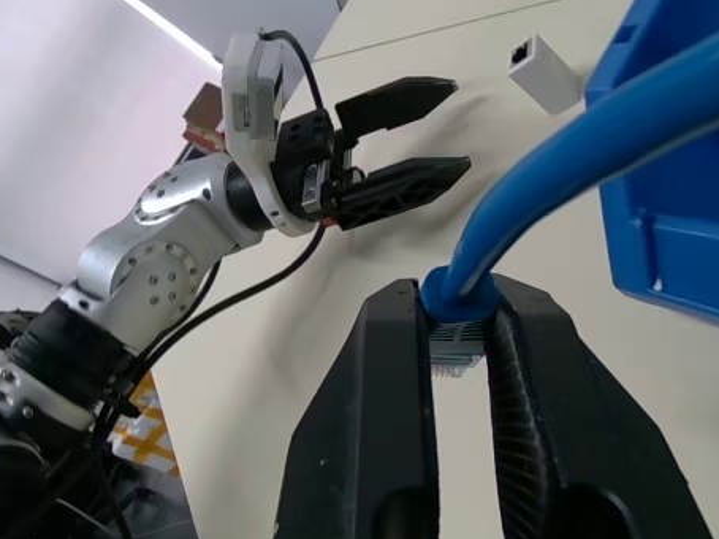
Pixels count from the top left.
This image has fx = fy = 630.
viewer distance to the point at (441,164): 31.9 cm
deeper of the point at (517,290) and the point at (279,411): the point at (279,411)
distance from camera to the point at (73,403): 33.2 cm
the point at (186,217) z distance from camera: 35.5 cm
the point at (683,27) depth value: 16.3 cm
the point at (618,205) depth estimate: 16.7 cm
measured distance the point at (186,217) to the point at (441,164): 14.6 cm
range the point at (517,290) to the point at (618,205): 9.5 cm
